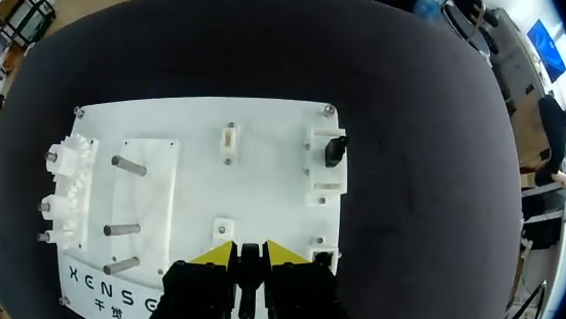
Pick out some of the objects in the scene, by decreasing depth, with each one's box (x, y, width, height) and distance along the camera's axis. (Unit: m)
- white plastic block: [220, 122, 19, 43]; 0.171 m
- white plastic block: [304, 128, 44, 79]; 0.154 m
- metal peg: [111, 155, 36, 21]; 0.134 m
- metal peg: [104, 224, 37, 13]; 0.118 m
- metal peg: [103, 257, 37, 19]; 0.115 m

